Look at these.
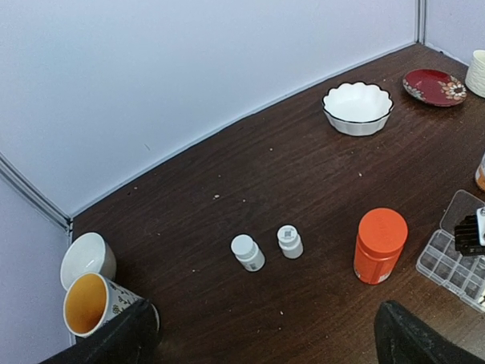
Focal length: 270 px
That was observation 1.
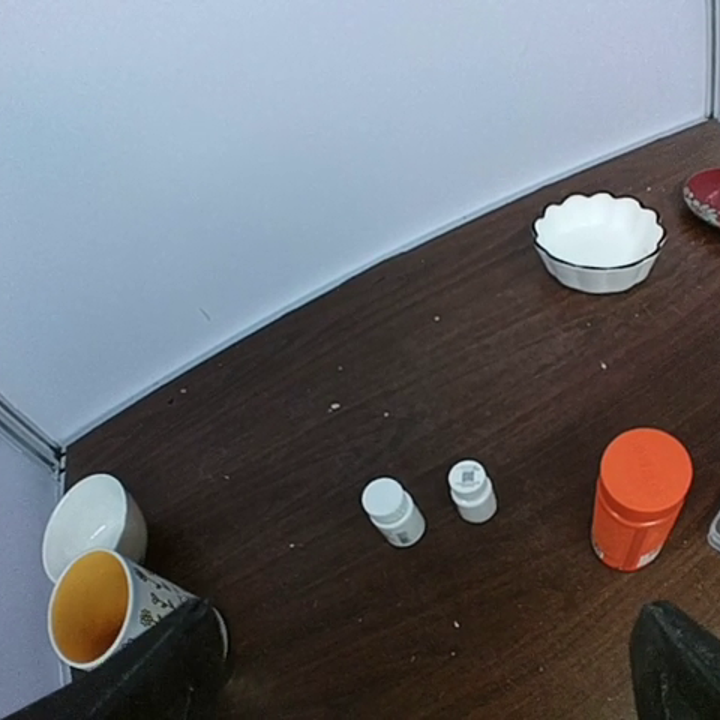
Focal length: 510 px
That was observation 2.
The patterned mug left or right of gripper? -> left
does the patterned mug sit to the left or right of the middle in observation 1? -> left
